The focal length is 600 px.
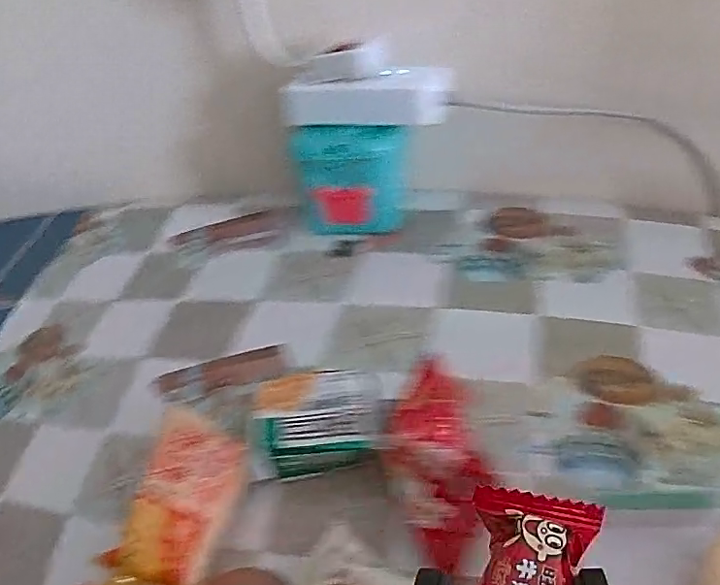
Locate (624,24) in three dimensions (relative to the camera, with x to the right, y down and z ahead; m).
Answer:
(0.179, -0.213, 0.387)

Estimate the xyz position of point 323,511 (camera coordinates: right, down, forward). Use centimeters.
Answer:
(-2.1, 11.1, 29.4)

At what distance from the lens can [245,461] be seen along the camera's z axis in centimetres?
30.4

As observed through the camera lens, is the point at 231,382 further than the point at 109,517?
Yes

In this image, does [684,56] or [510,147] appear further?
[510,147]

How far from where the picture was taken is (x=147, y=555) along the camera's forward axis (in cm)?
25.5

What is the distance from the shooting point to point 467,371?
1.162 feet

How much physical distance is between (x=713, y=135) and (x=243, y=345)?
1.304ft

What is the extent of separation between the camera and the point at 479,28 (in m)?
0.420

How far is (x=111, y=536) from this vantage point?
300mm

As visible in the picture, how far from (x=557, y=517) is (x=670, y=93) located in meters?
0.414

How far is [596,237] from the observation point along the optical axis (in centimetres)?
44.4

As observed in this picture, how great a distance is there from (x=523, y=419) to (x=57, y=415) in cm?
31.6

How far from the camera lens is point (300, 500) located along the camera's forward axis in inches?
11.90

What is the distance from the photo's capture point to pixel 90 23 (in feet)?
1.577

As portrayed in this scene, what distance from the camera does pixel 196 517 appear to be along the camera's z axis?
0.895 ft

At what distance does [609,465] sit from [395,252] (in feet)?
0.765

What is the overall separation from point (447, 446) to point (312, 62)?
0.985 ft

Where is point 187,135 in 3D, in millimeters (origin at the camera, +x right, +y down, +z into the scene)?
(-166, -152, 537)

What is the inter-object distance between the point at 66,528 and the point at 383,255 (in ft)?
0.960

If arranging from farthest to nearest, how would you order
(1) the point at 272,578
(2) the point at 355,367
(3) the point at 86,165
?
(3) the point at 86,165 → (2) the point at 355,367 → (1) the point at 272,578

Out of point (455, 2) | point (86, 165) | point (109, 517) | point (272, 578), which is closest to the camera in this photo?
point (272, 578)
